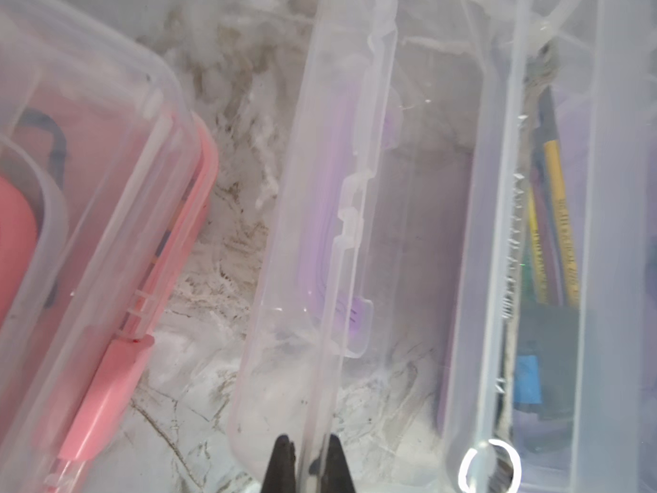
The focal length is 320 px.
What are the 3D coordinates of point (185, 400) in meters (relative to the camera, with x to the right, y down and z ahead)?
(-0.099, 0.100, 0.210)

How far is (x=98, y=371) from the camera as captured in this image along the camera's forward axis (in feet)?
0.420

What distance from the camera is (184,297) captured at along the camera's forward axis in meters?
0.221

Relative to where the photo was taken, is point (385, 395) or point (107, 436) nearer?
point (107, 436)

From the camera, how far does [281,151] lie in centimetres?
25.9

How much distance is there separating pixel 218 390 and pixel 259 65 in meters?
0.239

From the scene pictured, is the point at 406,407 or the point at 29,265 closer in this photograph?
the point at 29,265

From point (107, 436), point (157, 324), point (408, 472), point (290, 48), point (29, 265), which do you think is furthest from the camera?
point (290, 48)

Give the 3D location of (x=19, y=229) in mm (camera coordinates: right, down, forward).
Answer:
(-91, -5, 89)

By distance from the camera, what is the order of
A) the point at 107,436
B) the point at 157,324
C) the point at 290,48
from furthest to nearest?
the point at 290,48, the point at 157,324, the point at 107,436

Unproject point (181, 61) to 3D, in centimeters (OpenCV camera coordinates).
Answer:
(-11.4, -13.2, 24.8)

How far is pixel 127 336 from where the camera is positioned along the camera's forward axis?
0.138 meters

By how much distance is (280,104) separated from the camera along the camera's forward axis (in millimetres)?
266

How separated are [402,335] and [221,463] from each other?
157mm

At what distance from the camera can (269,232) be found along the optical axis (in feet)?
0.810

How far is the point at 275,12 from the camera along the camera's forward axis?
0.279m

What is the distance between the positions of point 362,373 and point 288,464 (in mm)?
179

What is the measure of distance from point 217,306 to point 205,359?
0.036 metres

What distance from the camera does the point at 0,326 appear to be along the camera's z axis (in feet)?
0.281

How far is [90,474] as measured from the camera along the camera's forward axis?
18.7 centimetres

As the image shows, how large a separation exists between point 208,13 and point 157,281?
222 mm

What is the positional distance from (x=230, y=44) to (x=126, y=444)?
286 mm
